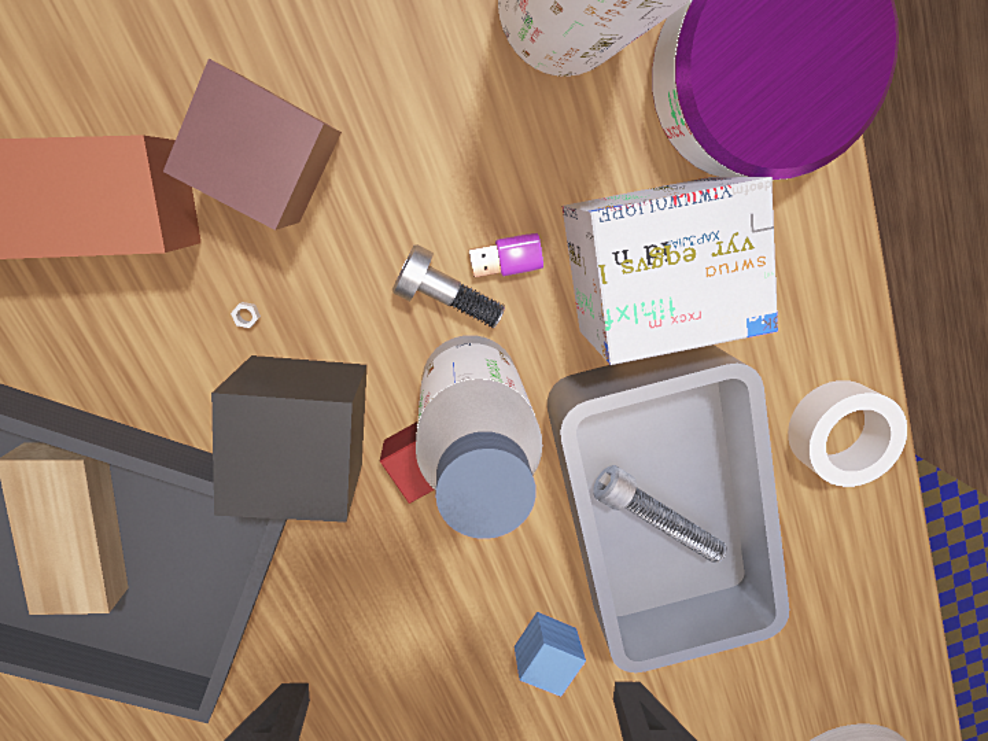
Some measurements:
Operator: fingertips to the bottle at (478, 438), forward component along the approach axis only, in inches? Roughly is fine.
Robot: about 3 in
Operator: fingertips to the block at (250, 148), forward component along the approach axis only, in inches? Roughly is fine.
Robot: about 6 in
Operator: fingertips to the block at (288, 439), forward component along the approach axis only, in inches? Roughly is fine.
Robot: about 5 in
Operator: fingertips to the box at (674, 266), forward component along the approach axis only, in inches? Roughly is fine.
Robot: about 5 in
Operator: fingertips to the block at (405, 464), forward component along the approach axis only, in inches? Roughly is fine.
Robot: about 6 in
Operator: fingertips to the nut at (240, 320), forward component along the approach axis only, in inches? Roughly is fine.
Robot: about 7 in
